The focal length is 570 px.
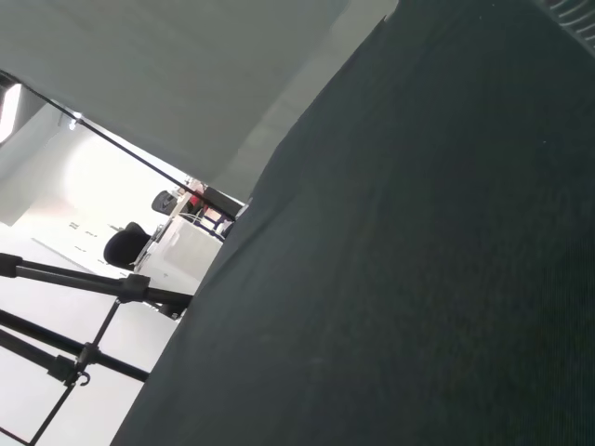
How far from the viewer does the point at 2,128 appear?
20.788 ft

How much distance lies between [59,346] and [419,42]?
80.4 cm

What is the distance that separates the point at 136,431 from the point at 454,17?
18.44 inches

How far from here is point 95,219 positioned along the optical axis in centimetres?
653.8

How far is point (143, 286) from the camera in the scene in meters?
0.807

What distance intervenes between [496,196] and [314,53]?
71.40 inches

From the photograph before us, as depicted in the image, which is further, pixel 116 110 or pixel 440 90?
pixel 116 110

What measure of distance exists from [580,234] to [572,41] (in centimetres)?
11.2

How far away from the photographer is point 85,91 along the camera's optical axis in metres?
2.106

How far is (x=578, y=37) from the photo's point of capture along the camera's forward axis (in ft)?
0.752

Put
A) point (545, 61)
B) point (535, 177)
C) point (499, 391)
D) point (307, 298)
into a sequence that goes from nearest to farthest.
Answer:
point (499, 391) → point (535, 177) → point (545, 61) → point (307, 298)

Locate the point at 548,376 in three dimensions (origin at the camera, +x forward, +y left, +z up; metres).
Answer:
(0.138, -0.060, -0.037)

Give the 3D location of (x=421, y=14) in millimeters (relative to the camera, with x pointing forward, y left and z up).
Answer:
(542, -115, 199)

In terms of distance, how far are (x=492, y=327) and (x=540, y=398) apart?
0.033m

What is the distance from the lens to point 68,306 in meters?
2.955

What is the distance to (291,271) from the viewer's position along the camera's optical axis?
15.83 inches

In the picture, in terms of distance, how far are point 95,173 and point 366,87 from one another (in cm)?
670.1

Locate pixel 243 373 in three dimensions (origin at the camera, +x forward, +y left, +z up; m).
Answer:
(0.357, 0.036, -0.094)

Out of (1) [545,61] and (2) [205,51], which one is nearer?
(1) [545,61]

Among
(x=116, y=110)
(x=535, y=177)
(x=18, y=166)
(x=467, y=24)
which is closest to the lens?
(x=535, y=177)

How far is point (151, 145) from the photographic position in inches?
89.13

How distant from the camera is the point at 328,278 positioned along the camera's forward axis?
32.3cm

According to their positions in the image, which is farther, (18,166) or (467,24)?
(18,166)
